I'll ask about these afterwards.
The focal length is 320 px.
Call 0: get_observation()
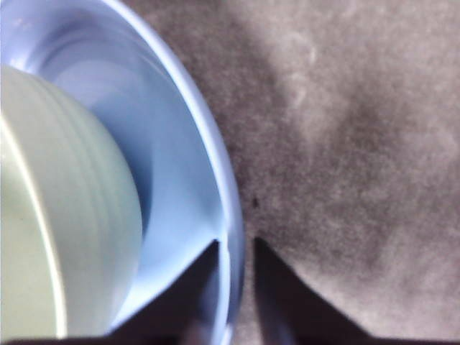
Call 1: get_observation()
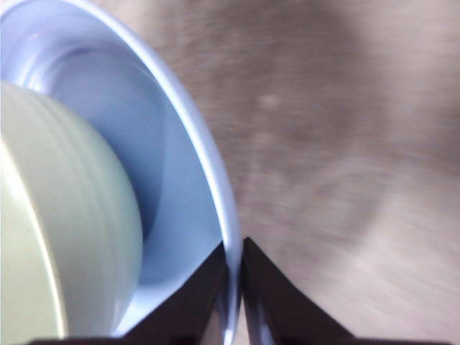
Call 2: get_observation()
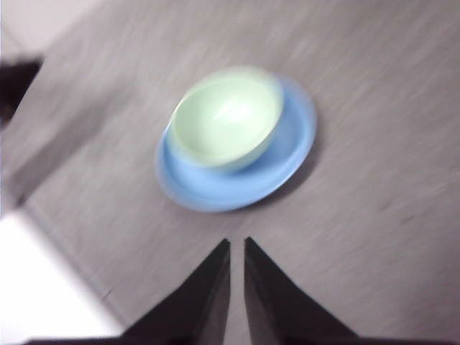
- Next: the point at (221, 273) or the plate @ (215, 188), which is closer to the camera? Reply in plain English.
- In this photo, of the point at (221, 273) and the plate @ (215, 188), the one closer to the camera is the point at (221, 273).
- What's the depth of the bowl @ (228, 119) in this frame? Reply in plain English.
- In camera coordinates, the bowl @ (228, 119) has a depth of 0.445 m.
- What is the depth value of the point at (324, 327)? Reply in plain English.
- The picture puts the point at (324, 327) at a depth of 0.069 m.
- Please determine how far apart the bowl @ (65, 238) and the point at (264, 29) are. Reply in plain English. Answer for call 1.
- Going straight from the bowl @ (65, 238) to the point at (264, 29) covers 0.138 m.
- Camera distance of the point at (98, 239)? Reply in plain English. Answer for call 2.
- The scene depth at the point at (98, 239) is 0.409 m.
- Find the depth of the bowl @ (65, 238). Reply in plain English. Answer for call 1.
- The camera sees the bowl @ (65, 238) at a depth of 0.096 m.
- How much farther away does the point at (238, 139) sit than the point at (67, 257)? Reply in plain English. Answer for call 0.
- The distance from the camera to the point at (238, 139) exceeds that to the point at (67, 257) by 0.030 m.
